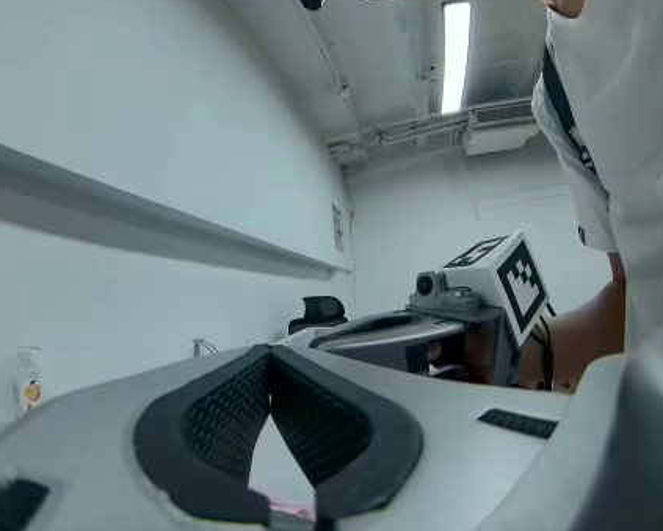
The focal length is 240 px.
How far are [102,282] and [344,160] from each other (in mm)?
3021

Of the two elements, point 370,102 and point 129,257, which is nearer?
point 129,257

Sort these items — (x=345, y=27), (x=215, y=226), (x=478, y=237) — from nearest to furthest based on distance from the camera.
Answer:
1. (x=215, y=226)
2. (x=345, y=27)
3. (x=478, y=237)

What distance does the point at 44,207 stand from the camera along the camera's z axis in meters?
0.342

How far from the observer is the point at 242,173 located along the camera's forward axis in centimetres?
106.9

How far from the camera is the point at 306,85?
1824mm

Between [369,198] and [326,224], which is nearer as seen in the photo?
[326,224]

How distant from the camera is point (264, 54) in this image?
1.398 metres

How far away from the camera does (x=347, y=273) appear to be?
300.0 cm

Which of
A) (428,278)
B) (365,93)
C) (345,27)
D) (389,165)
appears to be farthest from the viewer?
(389,165)

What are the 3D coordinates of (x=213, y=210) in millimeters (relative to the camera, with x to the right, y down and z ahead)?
(-470, -220, 859)

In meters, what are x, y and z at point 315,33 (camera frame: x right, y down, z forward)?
(-0.001, -1.601, 1.226)

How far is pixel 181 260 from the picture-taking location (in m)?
0.852

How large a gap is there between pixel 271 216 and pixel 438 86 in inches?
92.15

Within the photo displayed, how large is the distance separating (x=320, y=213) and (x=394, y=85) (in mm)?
1557

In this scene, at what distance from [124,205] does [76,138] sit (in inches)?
11.75

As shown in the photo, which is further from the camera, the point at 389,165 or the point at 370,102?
the point at 389,165

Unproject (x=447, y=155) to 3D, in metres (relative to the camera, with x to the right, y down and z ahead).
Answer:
(1.583, -1.371, 2.936)

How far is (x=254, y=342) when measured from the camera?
4.340ft

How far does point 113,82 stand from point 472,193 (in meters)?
3.461

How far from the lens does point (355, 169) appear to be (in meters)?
3.279

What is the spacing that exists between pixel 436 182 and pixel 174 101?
3066mm

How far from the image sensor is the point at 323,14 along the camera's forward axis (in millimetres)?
1279
